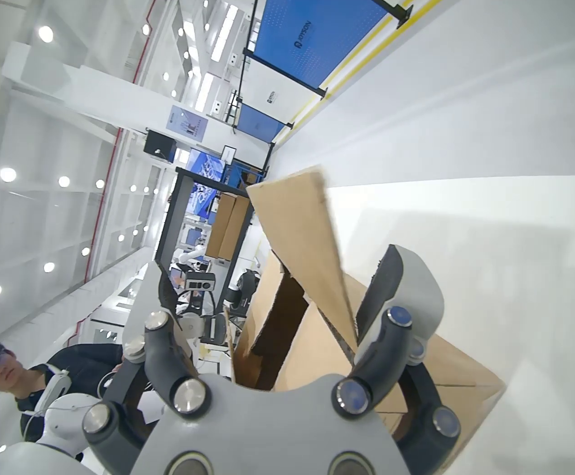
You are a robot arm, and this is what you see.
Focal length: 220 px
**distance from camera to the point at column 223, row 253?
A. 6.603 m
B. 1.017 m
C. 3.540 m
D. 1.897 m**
B

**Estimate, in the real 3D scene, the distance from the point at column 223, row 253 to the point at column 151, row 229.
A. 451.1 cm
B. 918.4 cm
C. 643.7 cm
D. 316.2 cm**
C

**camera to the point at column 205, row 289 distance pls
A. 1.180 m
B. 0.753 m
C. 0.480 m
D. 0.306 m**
C

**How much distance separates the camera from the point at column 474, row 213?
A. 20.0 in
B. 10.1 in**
B

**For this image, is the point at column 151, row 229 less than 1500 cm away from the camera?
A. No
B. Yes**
B

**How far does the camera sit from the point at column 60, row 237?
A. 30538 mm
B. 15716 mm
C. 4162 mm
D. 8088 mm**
C

